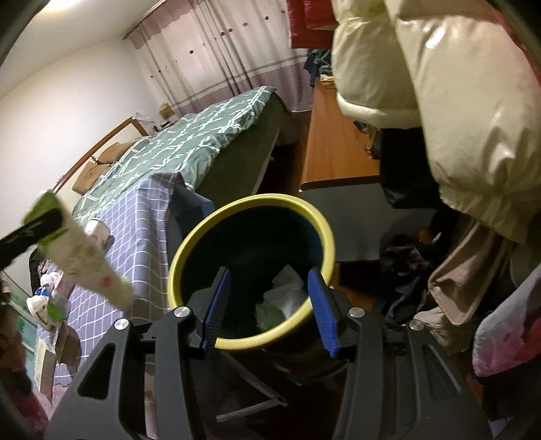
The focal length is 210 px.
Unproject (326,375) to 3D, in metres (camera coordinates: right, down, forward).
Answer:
(0.216, 0.572, 0.592)

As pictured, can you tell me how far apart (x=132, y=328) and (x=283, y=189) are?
1.546m

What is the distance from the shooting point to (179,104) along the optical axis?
273.8 centimetres

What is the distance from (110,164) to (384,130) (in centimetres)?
269.9

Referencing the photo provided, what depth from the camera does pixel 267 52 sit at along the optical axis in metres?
2.012

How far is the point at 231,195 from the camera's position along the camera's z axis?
104.5cm

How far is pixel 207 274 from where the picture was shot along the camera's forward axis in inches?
13.57

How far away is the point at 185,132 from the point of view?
5.017ft

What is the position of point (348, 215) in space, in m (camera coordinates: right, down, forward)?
(0.227, -0.018, 0.561)

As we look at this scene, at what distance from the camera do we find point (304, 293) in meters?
0.392

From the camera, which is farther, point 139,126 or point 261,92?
point 139,126

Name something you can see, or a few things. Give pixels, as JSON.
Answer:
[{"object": "bottle", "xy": [85, 252]}]

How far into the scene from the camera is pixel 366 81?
0.150m

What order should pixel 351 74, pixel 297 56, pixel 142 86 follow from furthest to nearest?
pixel 142 86, pixel 297 56, pixel 351 74

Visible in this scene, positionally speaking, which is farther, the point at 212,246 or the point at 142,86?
the point at 142,86

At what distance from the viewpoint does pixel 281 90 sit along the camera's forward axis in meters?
2.361

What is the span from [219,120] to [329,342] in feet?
5.003

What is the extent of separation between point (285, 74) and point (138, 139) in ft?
6.951
